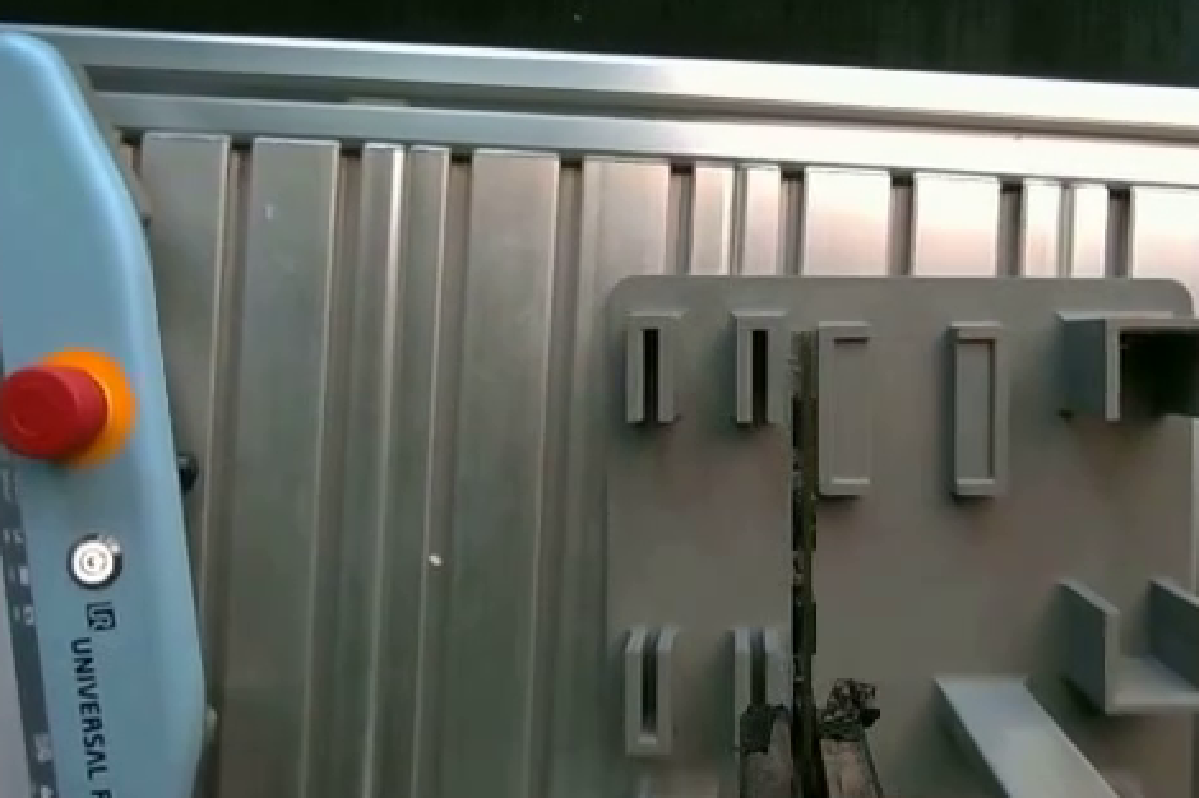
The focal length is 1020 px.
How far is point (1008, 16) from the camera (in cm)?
117.7
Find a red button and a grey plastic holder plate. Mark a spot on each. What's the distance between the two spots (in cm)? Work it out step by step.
Red button: pixel (49, 411), depth ~ 29.7 cm
Grey plastic holder plate: pixel (973, 500), depth ~ 35.5 cm
Gap across the image ~ 28.9 cm
Depth gap = 35.5 - 29.7 = 5.8 cm
Distance = sqrt(gap across the image**2 + depth gap**2) = sqrt(28.9**2 + 5.8**2) = 29.5 cm
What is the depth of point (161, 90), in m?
0.360
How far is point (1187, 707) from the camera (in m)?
0.317
